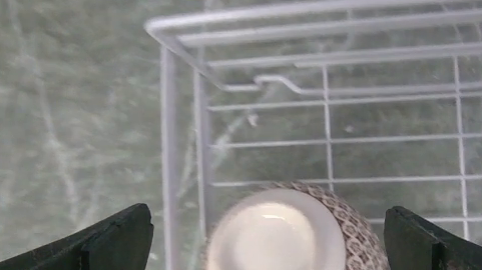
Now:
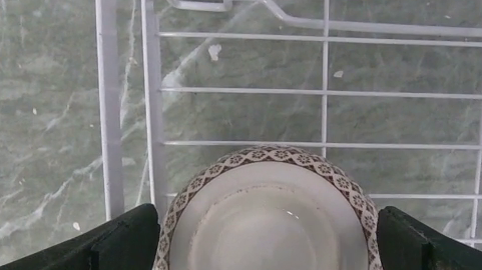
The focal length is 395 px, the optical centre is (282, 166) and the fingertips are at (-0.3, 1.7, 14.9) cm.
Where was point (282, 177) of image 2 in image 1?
[283, 197]
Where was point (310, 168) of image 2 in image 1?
[304, 190]
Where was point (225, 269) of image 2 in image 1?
[243, 260]
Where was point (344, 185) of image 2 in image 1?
[331, 203]
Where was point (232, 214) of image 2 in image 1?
[247, 222]
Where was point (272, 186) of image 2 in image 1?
[275, 202]
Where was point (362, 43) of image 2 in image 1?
[365, 103]
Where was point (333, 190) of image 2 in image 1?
[321, 206]
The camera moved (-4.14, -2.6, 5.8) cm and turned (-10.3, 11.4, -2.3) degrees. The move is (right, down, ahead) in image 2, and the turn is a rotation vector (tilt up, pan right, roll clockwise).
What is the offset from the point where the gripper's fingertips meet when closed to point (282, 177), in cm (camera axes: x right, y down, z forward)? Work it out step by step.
In image 1: (283, 197)
Lens distortion: small
Corrected for the turn = (283, 197) rotated by (10.3, -11.4, 2.3) degrees = (203, 124)
Disparity in x = 203 − 282 = -79 px
Pixels from centre = 203 − 282 = -79 px
Depth = (focal length × move right − pixels from centre × move ahead) / disparity = (395 × (-4.14) − (-79) × 5.8) / (-79) = (-1635.3 − (-458.2)) / (-79) = -1177.1 / (-79) = 14.9 cm
Right of the camera = (x − centre x) × depth / focal length = (282 − 282) × 14.9 / 395 = 0.0 cm
Down from the camera = (y − centre y) × depth / focal length = (177 − 166) × 14.9 / 395 = 0.4 cm
Offset = (right, down, depth) − fingertips = (0.0, 0.4, 14.9) − (-0.3, 1.7, 14.9) = (0.3, -1.3, 0.0) cm
Is that point where the fingertips would close? maybe
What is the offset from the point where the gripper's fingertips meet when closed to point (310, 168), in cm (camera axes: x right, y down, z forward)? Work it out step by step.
In image 1: (304, 190)
Lens distortion: small
Corrected for the turn = (304, 190) rotated by (10.3, -11.4, 2.3) degrees = (225, 118)
Disparity in x = 225 − 310 = -85 px
Pixels from centre = 225 − 282 = -57 px
Depth = (focal length × move right − pixels from centre × move ahead) / disparity = (395 × (-4.14) − (-57) × 5.8) / (-85) = (-1635.3 − (-330.6)) / (-85) = -1304.7 / (-85) = 15.3 cm
Right of the camera = (x − centre x) × depth / focal length = (310 − 282) × 15.3 / 395 = 1.1 cm
Down from the camera = (y − centre y) × depth / focal length = (168 − 166) × 15.3 / 395 = 0.1 cm
Offset = (right, down, depth) − fingertips = (1.1, 0.1, 15.3) − (-0.3, 1.7, 14.9) = (1.4, -1.6, 0.4) cm
Is that point where the fingertips would close? no
